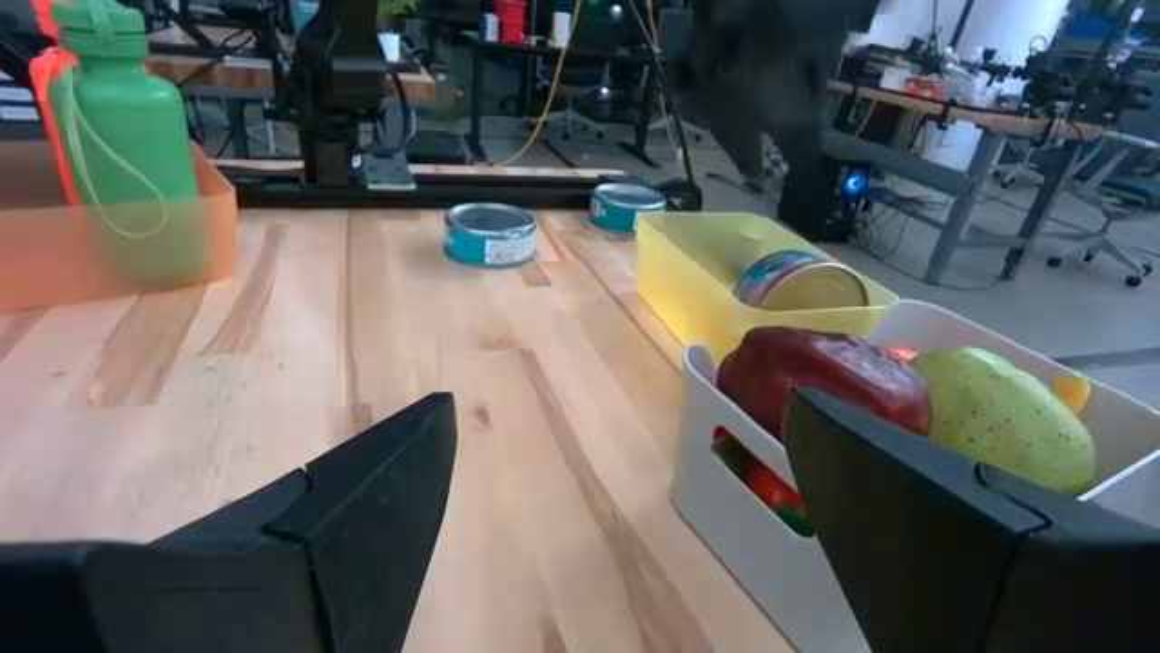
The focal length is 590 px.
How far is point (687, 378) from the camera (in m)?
0.265
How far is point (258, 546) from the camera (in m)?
0.055
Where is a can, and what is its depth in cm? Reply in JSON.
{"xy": [798, 280], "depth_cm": 38.3}
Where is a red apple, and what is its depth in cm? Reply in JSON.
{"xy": [825, 370], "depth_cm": 21.7}
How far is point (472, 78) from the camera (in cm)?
387.5
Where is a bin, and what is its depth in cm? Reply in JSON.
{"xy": [716, 456], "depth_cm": 25.6}
